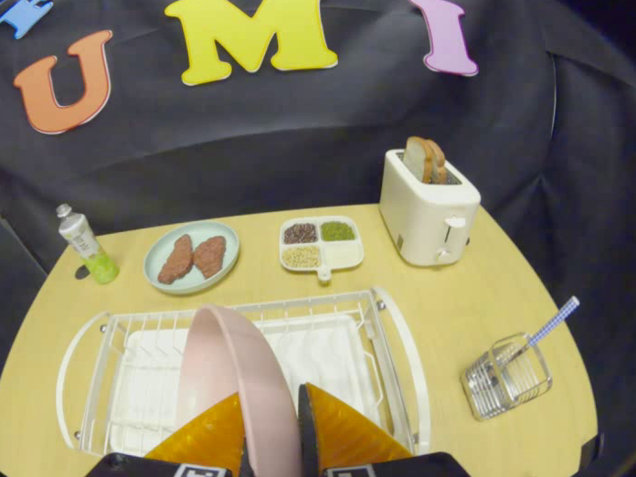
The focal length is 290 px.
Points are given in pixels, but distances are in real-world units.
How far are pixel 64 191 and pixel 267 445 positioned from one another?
910 millimetres

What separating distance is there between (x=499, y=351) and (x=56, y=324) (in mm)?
813

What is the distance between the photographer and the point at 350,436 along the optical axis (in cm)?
8.3

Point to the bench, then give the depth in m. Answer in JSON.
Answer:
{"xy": [468, 312], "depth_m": 0.438}

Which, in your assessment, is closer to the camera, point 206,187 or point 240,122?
point 240,122

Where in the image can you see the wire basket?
(506,384)

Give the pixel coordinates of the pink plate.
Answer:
(238, 366)

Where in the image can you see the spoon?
(545, 331)

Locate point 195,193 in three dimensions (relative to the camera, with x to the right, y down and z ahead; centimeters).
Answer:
(-31.5, -14.3, 71.4)

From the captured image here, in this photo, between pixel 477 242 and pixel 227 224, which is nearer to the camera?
pixel 477 242

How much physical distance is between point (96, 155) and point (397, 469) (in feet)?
2.772

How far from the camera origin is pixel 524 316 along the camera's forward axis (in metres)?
0.416

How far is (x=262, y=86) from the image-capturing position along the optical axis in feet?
1.863

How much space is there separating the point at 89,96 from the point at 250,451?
2.644ft

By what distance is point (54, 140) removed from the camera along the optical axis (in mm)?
489

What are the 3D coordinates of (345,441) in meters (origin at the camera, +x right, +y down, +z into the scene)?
(0.013, 0.081, 0.079)

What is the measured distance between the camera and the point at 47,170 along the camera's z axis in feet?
1.755

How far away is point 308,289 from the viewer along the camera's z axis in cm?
50.0

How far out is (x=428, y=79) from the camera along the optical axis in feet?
1.924

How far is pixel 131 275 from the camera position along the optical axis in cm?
54.2

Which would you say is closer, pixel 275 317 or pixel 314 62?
pixel 275 317

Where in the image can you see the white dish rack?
(399, 348)
